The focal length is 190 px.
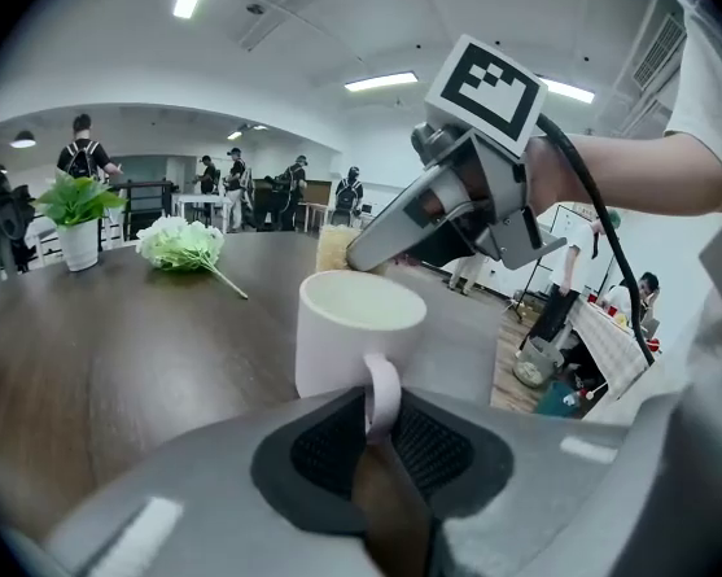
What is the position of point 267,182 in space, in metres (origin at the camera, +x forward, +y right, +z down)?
(2.555, -1.384, -1.560)

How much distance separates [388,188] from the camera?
3689 mm

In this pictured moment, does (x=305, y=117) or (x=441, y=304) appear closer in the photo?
(x=441, y=304)

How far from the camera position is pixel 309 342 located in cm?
11.3

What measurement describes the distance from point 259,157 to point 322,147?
145.5 cm

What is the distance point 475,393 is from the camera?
0.547 ft

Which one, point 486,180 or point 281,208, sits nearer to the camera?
point 486,180

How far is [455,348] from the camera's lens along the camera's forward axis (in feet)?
0.780

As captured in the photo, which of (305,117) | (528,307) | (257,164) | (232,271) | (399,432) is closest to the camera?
(399,432)

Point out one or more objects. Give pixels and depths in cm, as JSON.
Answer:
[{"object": "cup", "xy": [358, 333], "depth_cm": 10.3}]

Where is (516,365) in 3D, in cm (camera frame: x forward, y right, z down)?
(130.2, 130.5, 64.9)

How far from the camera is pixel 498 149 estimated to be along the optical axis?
8.1 centimetres

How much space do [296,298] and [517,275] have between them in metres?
3.913

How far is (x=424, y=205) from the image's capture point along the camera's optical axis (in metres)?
0.120

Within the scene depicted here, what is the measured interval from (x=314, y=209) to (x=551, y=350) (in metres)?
4.388

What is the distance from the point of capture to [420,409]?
0.252 feet

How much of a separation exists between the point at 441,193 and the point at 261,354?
0.674 ft

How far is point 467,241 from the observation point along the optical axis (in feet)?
0.552
